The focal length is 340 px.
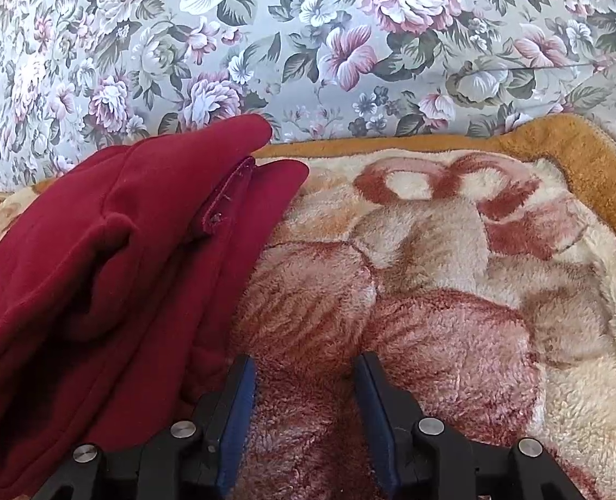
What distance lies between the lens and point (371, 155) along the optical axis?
0.880ft

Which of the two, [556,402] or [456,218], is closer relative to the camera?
[556,402]

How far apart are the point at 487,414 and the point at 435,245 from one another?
0.089m

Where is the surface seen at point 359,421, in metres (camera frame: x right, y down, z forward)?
(0.018, 0.056, 0.100)

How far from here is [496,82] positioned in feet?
0.849

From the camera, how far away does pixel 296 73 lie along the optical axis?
30.2cm

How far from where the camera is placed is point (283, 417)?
106 millimetres

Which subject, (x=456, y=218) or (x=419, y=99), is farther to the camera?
(x=419, y=99)

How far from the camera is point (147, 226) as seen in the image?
10.0 cm

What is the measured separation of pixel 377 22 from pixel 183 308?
0.310 meters

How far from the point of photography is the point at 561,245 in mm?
148

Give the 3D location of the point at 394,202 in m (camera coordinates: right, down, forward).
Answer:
(0.052, -0.029, 0.196)

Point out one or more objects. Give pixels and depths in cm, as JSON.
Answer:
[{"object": "floral bedspread", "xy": [297, 4], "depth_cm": 27.3}]

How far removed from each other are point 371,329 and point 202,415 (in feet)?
0.247

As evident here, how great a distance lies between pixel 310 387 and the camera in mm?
113

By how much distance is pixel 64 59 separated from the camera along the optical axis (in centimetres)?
34.6

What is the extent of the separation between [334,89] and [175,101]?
17.9 cm
